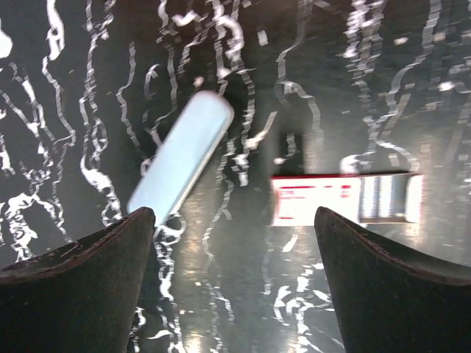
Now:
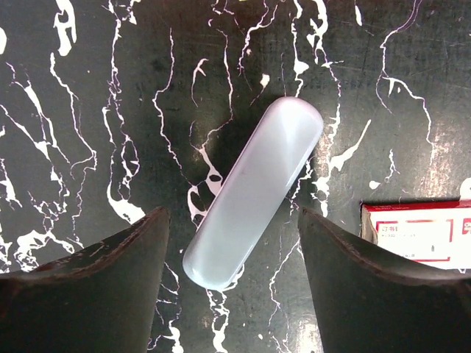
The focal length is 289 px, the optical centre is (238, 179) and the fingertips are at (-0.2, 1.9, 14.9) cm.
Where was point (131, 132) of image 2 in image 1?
[103, 116]
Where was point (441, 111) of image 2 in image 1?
[322, 107]
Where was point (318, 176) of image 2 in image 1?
[239, 153]
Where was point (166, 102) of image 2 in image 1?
[128, 95]
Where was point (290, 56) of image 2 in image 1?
[216, 64]
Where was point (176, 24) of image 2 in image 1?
[136, 40]
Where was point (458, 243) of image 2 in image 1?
[338, 203]
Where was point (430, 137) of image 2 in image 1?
[317, 125]
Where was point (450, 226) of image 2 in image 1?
[332, 191]
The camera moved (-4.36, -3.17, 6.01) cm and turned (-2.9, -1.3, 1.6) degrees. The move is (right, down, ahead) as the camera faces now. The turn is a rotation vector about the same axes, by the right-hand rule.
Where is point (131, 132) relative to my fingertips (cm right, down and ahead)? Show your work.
In image 1: (103, 116)
Lens distortion: small
With the camera's turn undone = (103, 116) rotated by (2.9, 1.3, -1.6) degrees = (107, 105)
Parallax in y = 105 - 132 = -27 px
Pixels from centre = 105 - 179 = -74 px
Depth = (focal length * move down - pixels from centre * move ahead) / parallax = (289 * (-3.17) - (-74) * 6.01) / (-27) = (-916.13 - (-444.74)) / (-27) = -471.39 / (-27) = 17.5 cm
Right of the camera = (x - centre x) * depth / focal length = (131 - 238) * 17.5 / 289 = -6.5 cm
Down from the camera = (y - centre y) * depth / focal length = (132 - 179) * 17.5 / 289 = -2.8 cm
Offset = (right, down, depth) - fingertips = (-6.5, -2.8, 17.5) - (-0.2, 1.9, 14.9) = (-6.3, -4.7, 2.6) cm
If I closed now, would that point be between the fingertips? no
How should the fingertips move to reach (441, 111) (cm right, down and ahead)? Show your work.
In image 1: (322, 107)
Lens distortion: small
With the camera's turn undone = (322, 107) rotated by (2.9, 1.3, -1.6) degrees = (328, 88)
Parallax in x = 328 - 441 = -113 px
Pixels from centre = 328 - 238 = 90 px
Depth = (focal length * move right - pixels from centre * move ahead) / parallax = (289 * (-4.36) - 90 * 6.01) / (-113) = (-1260.04 - 540.9) / (-113) = -1800.94 / (-113) = 15.9 cm
Right of the camera = (x - centre x) * depth / focal length = (441 - 238) * 15.9 / 289 = 11.2 cm
Down from the camera = (y - centre y) * depth / focal length = (111 - 179) * 15.9 / 289 = -3.7 cm
Offset = (right, down, depth) - fingertips = (11.2, -3.7, 15.9) - (-0.2, 1.9, 14.9) = (11.4, -5.6, 1.0) cm
If I closed now, would that point be between the fingertips? no
